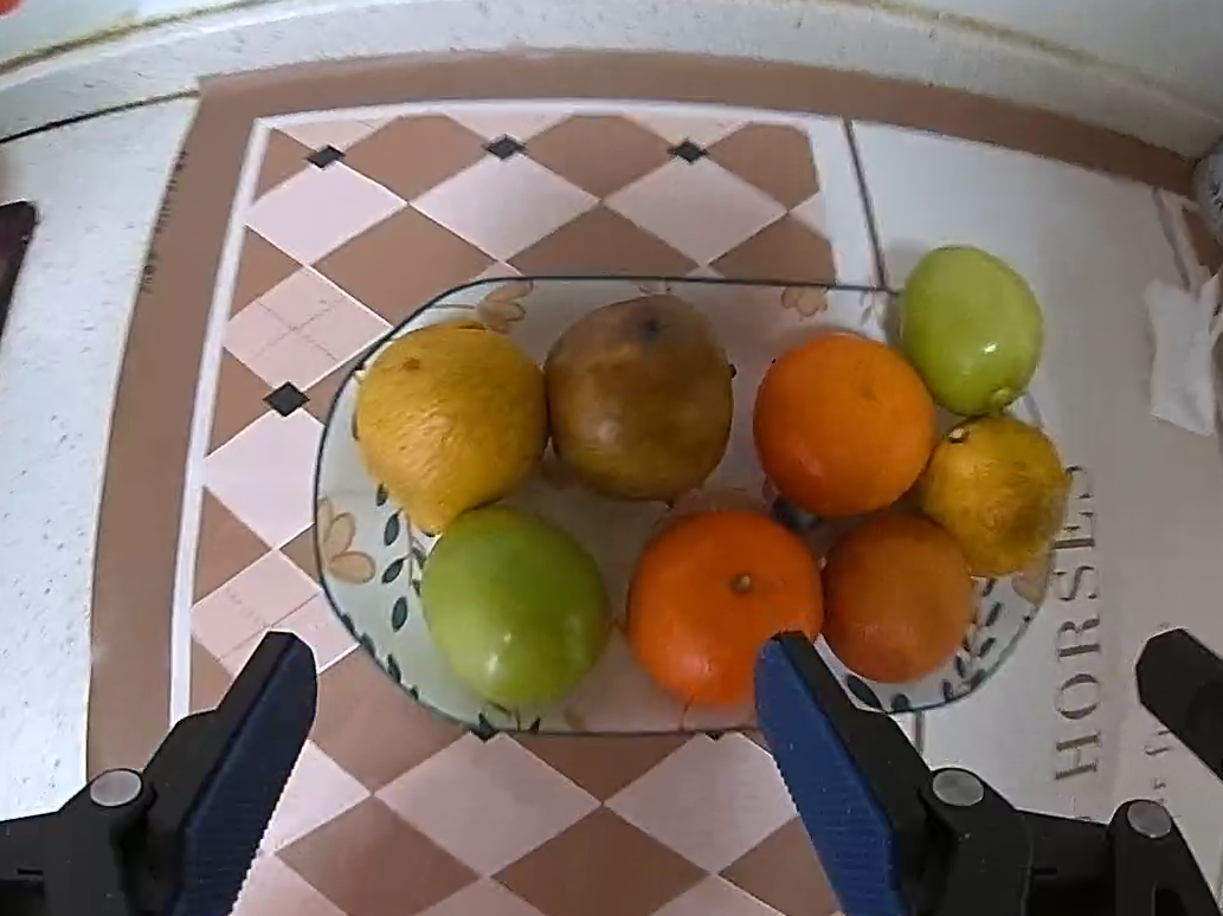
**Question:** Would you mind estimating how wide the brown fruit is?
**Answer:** About 56 millimetres.

